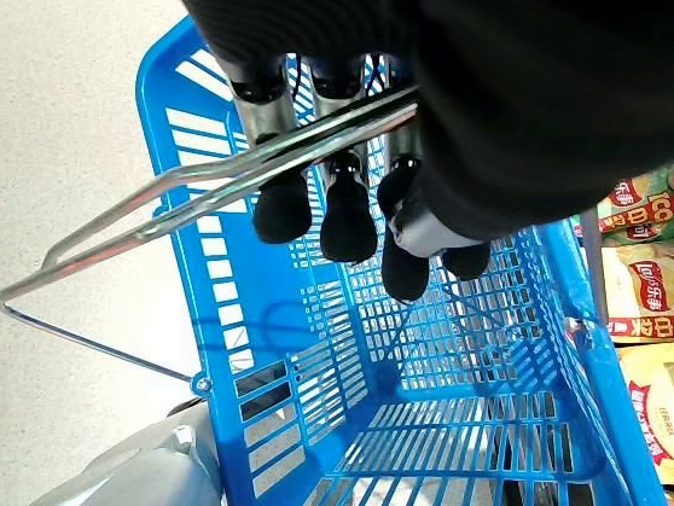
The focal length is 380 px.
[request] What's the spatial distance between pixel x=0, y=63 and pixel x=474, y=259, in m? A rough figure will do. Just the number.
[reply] 1.05
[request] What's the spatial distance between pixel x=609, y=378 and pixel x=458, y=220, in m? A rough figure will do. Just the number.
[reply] 0.13
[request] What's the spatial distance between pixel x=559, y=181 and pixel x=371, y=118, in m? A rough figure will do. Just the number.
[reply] 0.05
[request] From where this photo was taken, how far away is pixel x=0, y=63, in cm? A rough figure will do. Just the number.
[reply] 79
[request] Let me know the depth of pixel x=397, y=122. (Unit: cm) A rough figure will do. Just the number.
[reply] 10
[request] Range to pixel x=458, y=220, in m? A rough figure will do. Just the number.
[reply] 0.08
